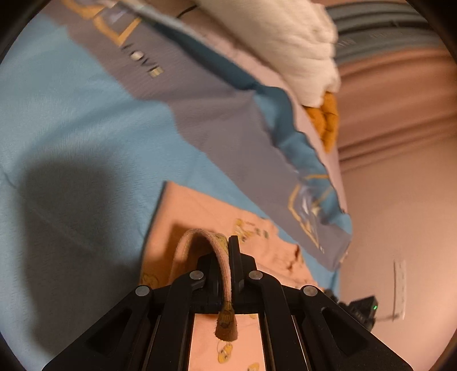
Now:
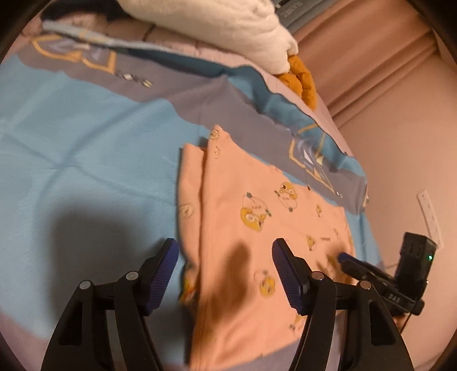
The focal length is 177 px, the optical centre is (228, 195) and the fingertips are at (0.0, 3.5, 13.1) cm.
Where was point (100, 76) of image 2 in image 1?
[103, 45]
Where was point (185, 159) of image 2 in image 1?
[167, 205]
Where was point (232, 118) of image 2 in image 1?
[242, 146]
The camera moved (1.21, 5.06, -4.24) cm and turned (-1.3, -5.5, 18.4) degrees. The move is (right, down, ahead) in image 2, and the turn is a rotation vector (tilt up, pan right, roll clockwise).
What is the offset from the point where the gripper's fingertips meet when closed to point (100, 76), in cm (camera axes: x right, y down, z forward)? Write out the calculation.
In image 1: (103, 45)
Lens distortion: too large to triangulate
Depth ~ 14.5 cm
Right of the camera ~ -16.9 cm
Down from the camera ~ -15.9 cm
Offset = (right, down, depth) - fingertips = (-16.9, -15.9, 14.5) - (0.0, 3.5, 13.1) = (-16.9, -19.4, 1.4) cm
If I closed now, would that point be between the fingertips? no
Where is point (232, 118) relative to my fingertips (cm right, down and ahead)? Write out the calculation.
In image 1: (242, 146)
Lens distortion: too large to triangulate
Depth ~ 26.8 cm
Right of the camera ~ 0.7 cm
Down from the camera ~ -12.7 cm
Offset = (right, down, depth) - fingertips = (0.7, -12.7, 26.8) - (0.0, 3.5, 13.1) = (0.7, -16.2, 13.7) cm
If I closed now, would that point be between the fingertips? no
